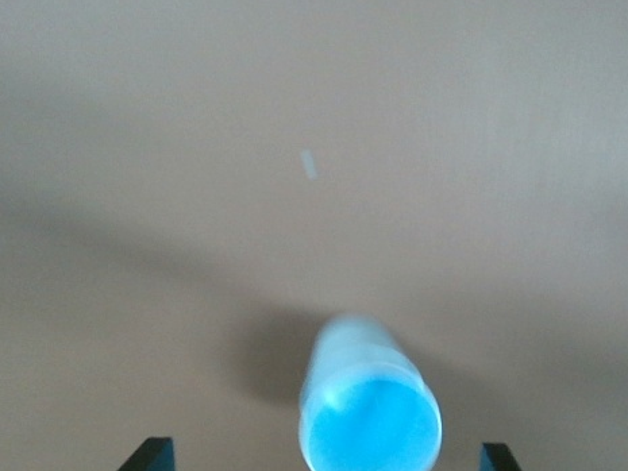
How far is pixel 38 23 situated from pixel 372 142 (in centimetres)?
21.5

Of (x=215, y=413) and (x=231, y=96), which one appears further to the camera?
(x=215, y=413)

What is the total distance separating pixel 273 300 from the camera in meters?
0.376

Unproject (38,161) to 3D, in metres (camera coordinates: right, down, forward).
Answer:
(-0.177, -0.047, 0.357)

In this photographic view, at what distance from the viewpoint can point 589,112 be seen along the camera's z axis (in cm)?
34.7

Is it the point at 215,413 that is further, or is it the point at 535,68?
the point at 215,413

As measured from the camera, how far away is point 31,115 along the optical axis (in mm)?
351

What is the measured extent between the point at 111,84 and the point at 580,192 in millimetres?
321

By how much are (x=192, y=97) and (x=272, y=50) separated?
0.193ft

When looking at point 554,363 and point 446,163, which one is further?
point 554,363

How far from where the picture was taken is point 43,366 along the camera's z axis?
1.267ft

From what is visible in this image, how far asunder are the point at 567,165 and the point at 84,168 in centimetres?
32.6

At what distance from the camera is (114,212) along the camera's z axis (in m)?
0.363

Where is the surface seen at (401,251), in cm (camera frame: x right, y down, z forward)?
(6.3, 1.2, 36.8)

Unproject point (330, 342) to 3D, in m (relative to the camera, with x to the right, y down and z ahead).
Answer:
(0.012, 0.075, 0.362)

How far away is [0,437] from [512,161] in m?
0.423

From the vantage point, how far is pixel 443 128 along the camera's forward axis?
35.1cm

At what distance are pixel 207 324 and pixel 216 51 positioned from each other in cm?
18.3

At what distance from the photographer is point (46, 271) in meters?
0.372

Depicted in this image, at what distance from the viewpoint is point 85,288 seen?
1.227ft

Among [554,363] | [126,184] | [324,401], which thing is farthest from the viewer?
[554,363]

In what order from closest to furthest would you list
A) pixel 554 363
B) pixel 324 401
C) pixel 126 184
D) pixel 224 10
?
pixel 324 401 < pixel 224 10 < pixel 126 184 < pixel 554 363

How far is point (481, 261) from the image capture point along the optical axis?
369mm
